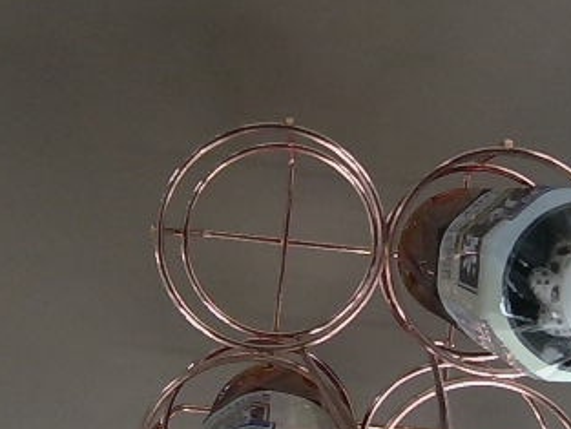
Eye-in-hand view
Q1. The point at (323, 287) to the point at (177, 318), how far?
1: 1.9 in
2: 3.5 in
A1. 2

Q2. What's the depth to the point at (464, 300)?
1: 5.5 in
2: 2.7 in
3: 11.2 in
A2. 3

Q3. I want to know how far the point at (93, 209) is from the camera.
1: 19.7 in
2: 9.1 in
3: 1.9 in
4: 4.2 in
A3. 1

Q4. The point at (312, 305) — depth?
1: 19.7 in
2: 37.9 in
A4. 1

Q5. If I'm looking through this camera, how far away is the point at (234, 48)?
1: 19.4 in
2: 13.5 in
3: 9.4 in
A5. 1

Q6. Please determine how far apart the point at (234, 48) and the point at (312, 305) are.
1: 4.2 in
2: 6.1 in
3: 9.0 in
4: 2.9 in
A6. 2

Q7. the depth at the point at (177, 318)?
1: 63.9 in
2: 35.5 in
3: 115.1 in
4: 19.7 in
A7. 4

